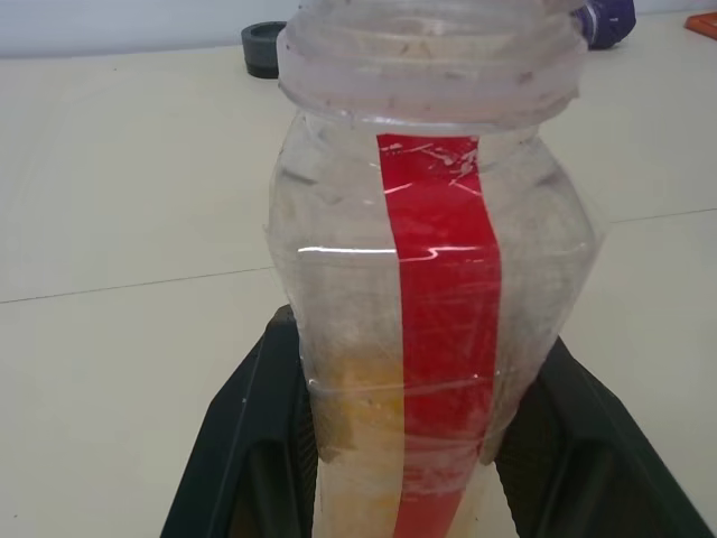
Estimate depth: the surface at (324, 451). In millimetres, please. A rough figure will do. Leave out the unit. 72
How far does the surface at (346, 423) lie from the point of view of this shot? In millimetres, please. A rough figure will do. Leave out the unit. 66
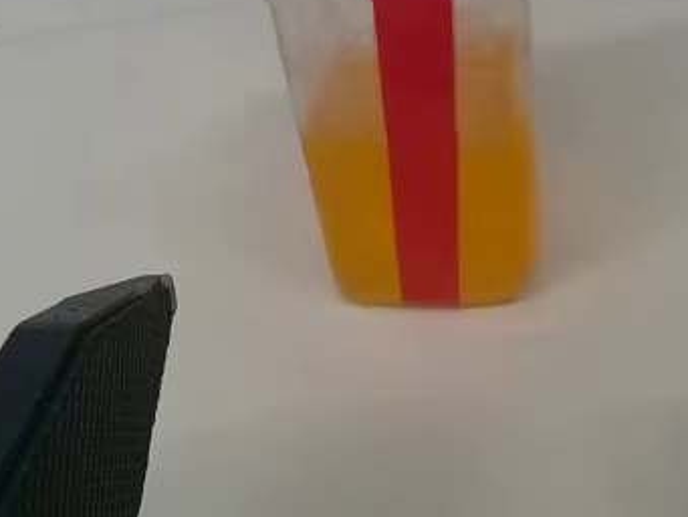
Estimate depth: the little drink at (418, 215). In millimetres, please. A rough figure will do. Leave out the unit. 152
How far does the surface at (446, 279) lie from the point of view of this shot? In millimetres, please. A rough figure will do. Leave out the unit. 161
